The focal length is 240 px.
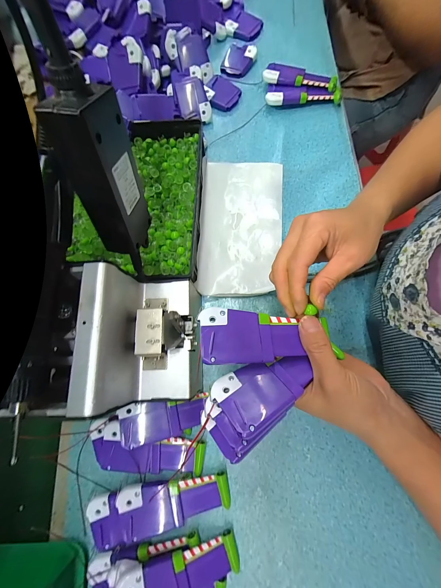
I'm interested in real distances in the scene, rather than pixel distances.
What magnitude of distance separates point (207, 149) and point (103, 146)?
0.28 metres

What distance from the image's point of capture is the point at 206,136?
0.40m

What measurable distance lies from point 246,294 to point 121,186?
0.651 feet

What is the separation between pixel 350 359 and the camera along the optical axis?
229mm

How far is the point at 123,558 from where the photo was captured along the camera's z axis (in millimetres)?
257

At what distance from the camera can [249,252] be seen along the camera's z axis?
1.128ft

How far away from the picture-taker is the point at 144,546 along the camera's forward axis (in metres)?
0.26

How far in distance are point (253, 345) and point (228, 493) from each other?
0.642 feet

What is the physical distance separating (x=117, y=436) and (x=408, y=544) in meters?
0.34

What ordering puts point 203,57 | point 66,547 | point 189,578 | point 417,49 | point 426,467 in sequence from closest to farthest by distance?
point 426,467
point 189,578
point 66,547
point 203,57
point 417,49

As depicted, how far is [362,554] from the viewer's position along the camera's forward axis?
0.829ft

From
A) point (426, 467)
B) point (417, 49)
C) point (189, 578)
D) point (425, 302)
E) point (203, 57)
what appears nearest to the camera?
point (425, 302)

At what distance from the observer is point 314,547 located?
25.9 cm

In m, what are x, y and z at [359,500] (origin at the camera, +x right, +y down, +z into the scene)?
(0.155, 0.229, 0.265)

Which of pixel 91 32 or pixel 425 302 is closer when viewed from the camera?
pixel 425 302

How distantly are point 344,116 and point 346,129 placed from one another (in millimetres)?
26

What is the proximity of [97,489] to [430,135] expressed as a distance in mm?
580

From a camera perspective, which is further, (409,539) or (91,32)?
(91,32)

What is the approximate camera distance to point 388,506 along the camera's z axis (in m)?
0.26

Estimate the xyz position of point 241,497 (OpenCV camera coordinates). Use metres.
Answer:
(0.024, 0.236, 0.276)

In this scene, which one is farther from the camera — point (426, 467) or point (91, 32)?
point (91, 32)

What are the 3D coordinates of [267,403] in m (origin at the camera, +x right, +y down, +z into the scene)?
(0.038, 0.089, 0.194)

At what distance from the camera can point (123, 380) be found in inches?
9.59
